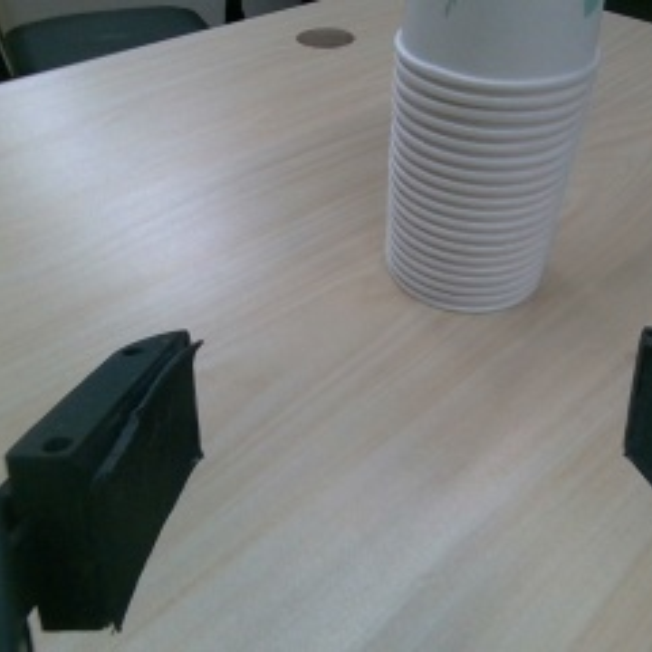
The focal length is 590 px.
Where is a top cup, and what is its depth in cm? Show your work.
Pixel: (522, 42)
Edges: (403, 42), (596, 42)
Span in the image = 596 - 403 = 193 px
True span ~ 6.2 cm
Distance from the camera = focal length * true span / span in the image = 590 * 6.2 / 193 = 19.0 cm
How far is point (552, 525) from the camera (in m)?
0.186
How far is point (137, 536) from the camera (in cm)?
7.5
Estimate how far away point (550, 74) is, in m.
0.188
